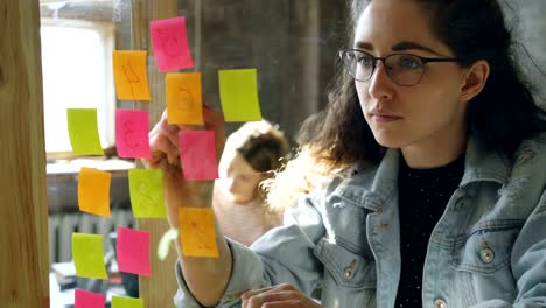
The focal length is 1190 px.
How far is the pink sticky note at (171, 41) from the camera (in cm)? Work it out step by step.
Edge pixels: (165, 18), (175, 70)
True size: about 7.8 cm
Apparent size = sqrt((175 - 165)^2 + (70 - 18)^2) = 53 px
Depth = focal length * true size / apparent size = 1190 * 7.8 / 53 = 175.1 cm
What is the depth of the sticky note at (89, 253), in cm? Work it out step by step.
Edge pixels: (86, 233), (91, 278)
True size: about 7.3 cm
Apparent size = sqrt((91 - 86)^2 + (278 - 233)^2) = 45 px
Depth = focal length * true size / apparent size = 1190 * 7.3 / 45 = 193.0 cm
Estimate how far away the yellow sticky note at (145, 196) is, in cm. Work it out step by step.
Edge pixels: (144, 168), (149, 218)
True size: about 7.6 cm
Apparent size = sqrt((149 - 144)^2 + (218 - 168)^2) = 50 px
Depth = focal length * true size / apparent size = 1190 * 7.6 / 50 = 180.9 cm
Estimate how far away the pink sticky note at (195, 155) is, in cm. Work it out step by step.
Edge pixels: (197, 129), (197, 181)
True size: about 7.5 cm
Apparent size = 181 - 129 = 52 px
Depth = focal length * true size / apparent size = 1190 * 7.5 / 52 = 171.6 cm
